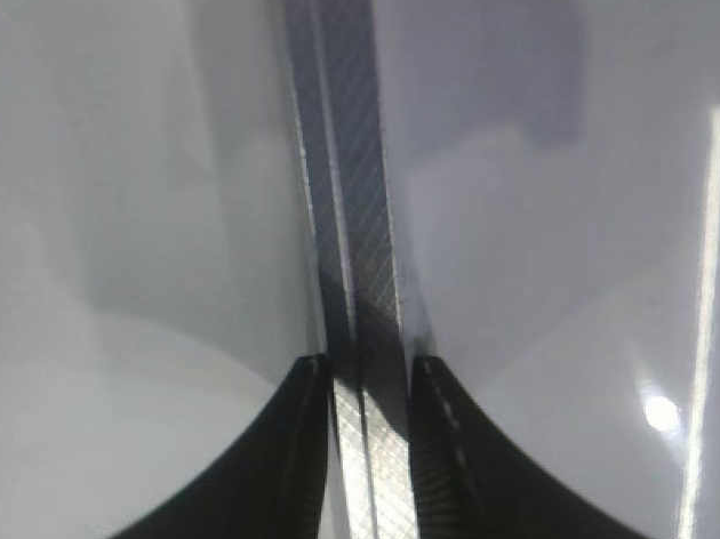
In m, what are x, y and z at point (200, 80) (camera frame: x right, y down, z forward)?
(-0.031, -0.037, 0.108)

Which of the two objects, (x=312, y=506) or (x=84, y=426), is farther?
(x=84, y=426)

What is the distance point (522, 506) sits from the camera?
0.227 ft

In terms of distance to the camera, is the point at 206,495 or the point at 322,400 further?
the point at 322,400

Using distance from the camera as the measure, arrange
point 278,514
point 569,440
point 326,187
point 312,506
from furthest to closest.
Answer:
point 569,440, point 326,187, point 312,506, point 278,514

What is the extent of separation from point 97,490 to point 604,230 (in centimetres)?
13.2

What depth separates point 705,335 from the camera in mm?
147

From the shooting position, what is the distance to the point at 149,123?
0.109 meters

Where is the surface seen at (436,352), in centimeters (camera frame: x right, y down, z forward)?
(1.8, 2.0, 13.4)

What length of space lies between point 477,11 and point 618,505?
13.8 centimetres

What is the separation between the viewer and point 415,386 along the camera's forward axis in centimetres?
10.6

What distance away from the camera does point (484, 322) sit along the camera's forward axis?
0.438ft

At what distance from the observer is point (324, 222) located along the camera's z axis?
11.8 cm

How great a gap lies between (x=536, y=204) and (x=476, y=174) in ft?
0.054

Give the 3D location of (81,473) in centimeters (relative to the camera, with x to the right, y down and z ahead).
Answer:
(-6.3, 4.6, 13.0)

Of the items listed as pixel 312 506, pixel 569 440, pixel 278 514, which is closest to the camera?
pixel 278 514

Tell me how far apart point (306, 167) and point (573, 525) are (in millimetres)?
79

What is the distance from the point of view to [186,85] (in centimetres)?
10.8

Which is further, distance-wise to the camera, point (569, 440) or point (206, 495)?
point (569, 440)

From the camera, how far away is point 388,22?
0.355ft

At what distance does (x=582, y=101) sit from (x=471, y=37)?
2.9cm

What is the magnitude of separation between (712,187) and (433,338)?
0.244ft

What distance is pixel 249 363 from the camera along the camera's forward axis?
5.09 inches
